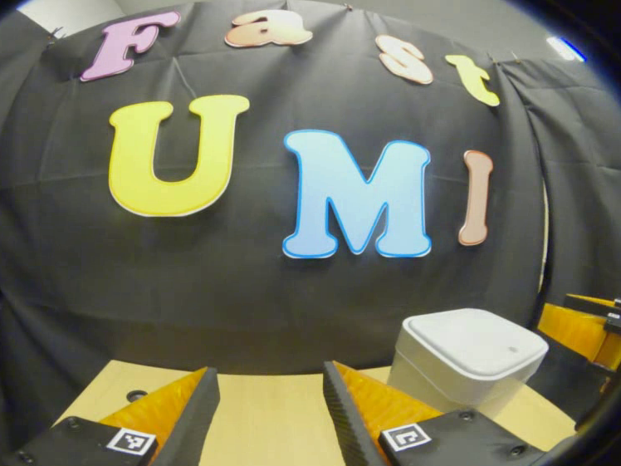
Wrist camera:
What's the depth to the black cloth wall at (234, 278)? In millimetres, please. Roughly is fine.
Roughly 561 mm
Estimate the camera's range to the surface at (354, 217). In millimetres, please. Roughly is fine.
Roughly 615 mm
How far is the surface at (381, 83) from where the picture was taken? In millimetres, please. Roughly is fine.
Roughly 635 mm
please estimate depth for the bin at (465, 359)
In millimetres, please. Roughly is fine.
Roughly 258 mm
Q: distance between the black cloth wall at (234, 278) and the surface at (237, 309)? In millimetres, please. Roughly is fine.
Roughly 85 mm
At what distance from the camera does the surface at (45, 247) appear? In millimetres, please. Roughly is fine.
Roughly 421 mm
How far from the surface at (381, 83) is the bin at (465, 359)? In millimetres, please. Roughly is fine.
Roughly 756 mm
